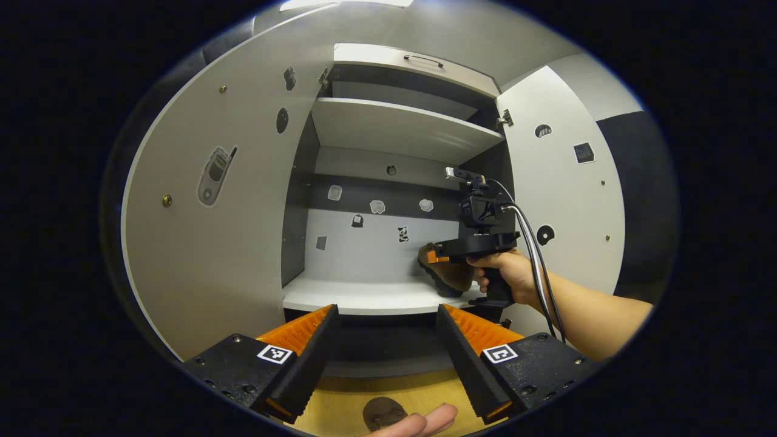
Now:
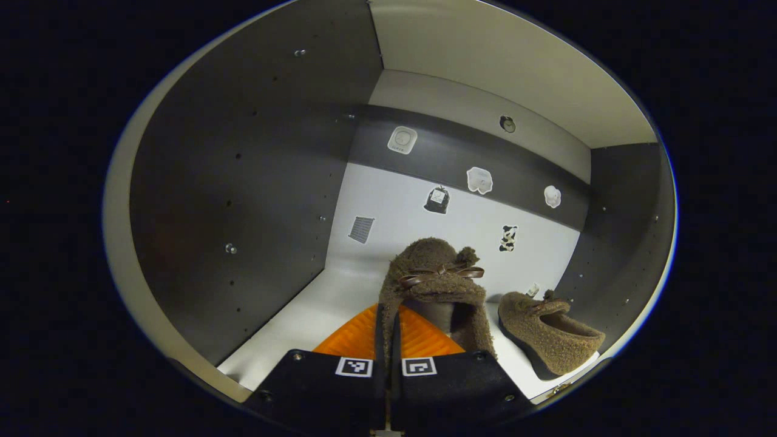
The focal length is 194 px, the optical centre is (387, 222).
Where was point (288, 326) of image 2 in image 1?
[297, 285]
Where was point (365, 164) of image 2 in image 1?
[317, 208]
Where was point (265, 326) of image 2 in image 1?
[287, 285]
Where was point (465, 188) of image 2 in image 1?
[370, 212]
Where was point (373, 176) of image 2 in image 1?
[322, 214]
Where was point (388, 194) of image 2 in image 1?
[332, 221]
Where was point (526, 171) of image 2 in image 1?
[406, 195]
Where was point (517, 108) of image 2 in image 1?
[398, 157]
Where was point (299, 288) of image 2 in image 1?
[296, 273]
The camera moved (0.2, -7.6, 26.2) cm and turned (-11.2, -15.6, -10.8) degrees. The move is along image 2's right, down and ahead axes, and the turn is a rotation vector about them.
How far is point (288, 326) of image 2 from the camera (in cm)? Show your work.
Match in image 1: (297, 285)
Lens distortion: too large to triangulate
Depth ≈ 15.5 cm
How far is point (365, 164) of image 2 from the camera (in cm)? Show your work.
Match in image 1: (317, 208)
Lens distortion: too large to triangulate
Depth ≈ 26.9 cm
